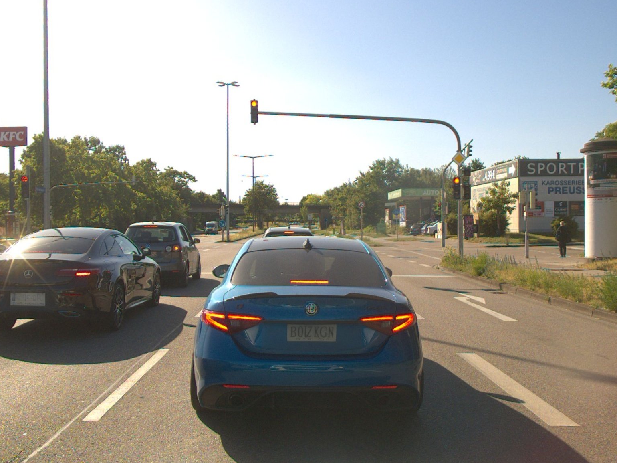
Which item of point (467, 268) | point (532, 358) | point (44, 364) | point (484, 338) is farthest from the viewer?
point (467, 268)

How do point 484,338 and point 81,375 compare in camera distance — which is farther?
point 484,338

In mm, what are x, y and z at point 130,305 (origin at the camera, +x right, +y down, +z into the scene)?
(-2768, 1094, 10042)

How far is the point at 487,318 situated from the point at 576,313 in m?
2.13

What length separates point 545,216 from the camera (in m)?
55.6

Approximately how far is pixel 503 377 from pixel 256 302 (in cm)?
341

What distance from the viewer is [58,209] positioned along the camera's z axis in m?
69.9

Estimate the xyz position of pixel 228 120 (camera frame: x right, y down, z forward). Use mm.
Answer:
(-7600, -9989, 61184)

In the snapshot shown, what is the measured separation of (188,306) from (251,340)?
808 centimetres

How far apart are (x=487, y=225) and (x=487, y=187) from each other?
1036cm

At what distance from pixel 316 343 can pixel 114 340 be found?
4.83 meters

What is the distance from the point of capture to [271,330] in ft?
15.1

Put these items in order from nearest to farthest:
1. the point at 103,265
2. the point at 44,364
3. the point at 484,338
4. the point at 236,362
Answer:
the point at 236,362, the point at 44,364, the point at 103,265, the point at 484,338

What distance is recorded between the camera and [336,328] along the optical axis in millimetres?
4630

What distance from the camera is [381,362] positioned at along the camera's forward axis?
4484 mm

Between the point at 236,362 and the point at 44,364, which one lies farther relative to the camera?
the point at 44,364

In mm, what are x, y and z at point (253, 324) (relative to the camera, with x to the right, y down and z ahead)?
(-396, 632, 4609)

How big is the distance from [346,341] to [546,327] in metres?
6.84

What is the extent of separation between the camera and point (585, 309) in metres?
12.4

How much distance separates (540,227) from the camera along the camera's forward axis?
55.6 meters

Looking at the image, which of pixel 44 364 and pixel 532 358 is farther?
pixel 532 358

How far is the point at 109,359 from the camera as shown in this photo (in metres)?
7.46

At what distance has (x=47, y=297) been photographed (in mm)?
8477
